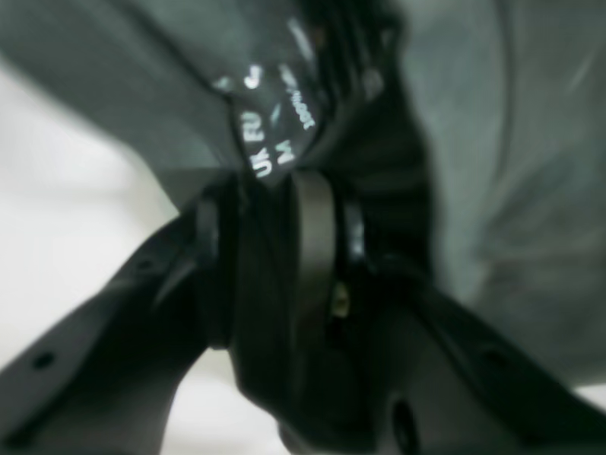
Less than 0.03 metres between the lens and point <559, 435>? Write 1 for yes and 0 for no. 0
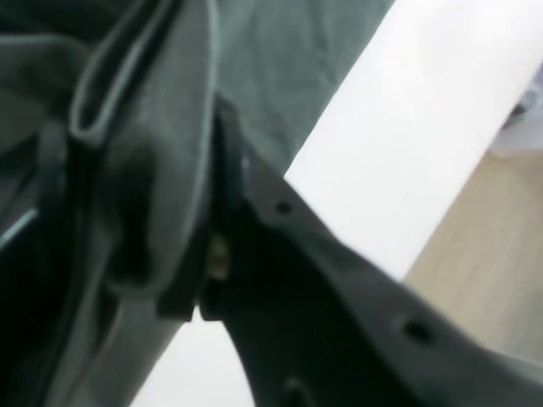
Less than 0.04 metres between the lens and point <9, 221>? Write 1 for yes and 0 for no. 0
